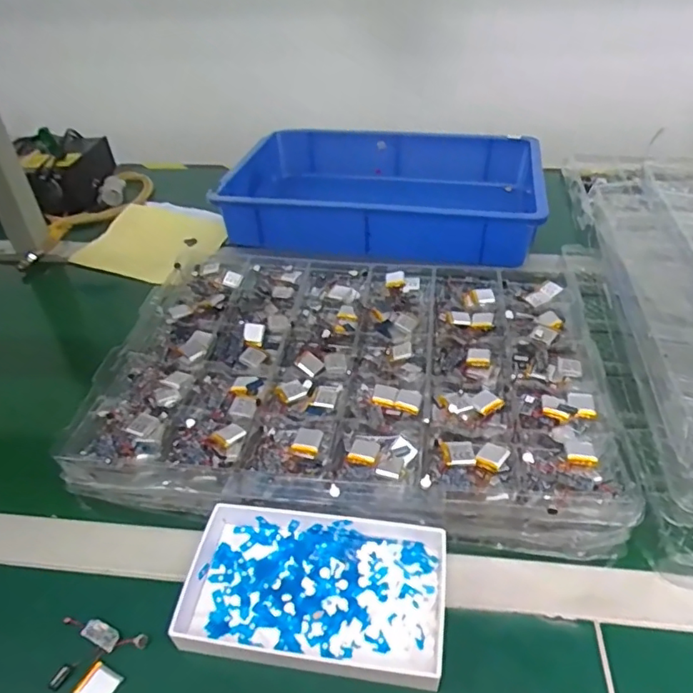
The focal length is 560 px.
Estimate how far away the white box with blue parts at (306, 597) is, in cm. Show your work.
Edge pixels: (187, 573), (444, 614)
Real size ≈ 18.3 cm
Apparent size = √((444 - 187)² + (614 - 573)²) = 260 px
Distance from the camera = focal length · real size / apparent size = 560 · 18.3 / 260 = 39.4 cm
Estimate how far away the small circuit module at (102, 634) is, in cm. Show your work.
Edge pixels: (85, 624), (116, 644)
Real size ≈ 2.6 cm
Apparent size = √((116 - 85)² + (644 - 624)²) = 37 px
Distance from the camera = focal length · real size / apparent size = 560 · 2.6 / 37 = 39.4 cm
